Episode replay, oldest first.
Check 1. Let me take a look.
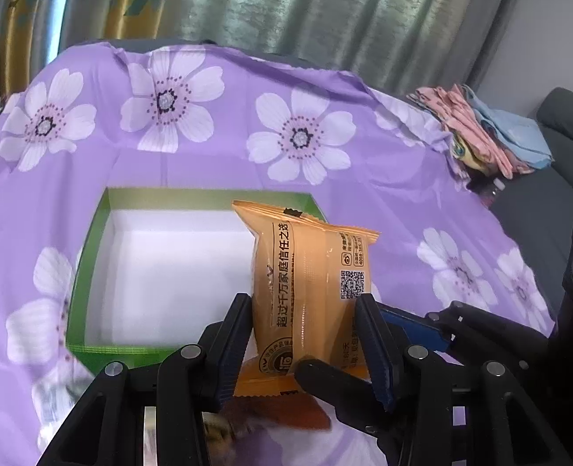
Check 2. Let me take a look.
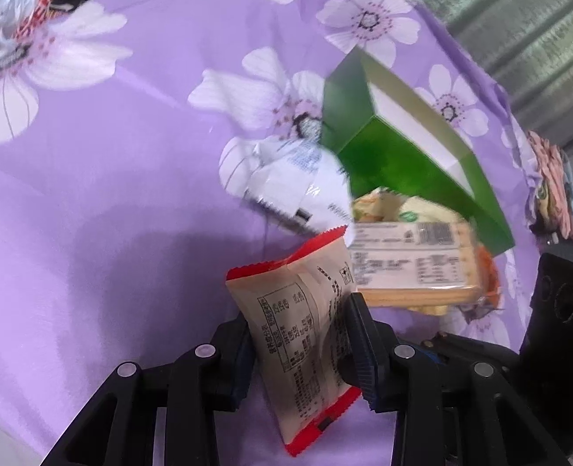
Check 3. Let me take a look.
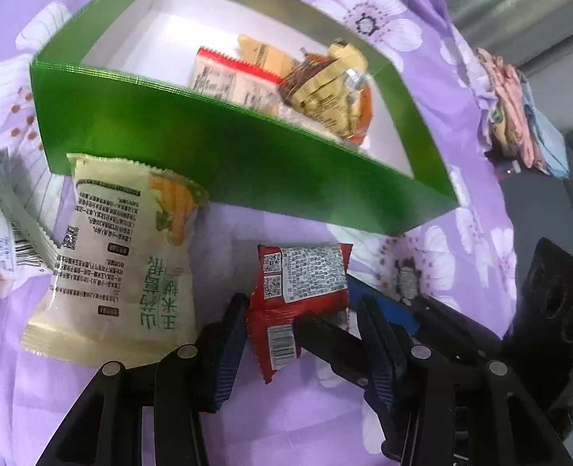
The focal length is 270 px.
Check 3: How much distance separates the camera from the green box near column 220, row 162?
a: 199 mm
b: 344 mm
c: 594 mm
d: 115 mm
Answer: d
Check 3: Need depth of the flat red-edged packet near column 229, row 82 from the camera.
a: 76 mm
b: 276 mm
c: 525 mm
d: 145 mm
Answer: d
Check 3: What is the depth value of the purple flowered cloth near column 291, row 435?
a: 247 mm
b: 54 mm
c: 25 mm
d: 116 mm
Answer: d
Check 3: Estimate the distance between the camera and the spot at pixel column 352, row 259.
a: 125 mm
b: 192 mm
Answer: b
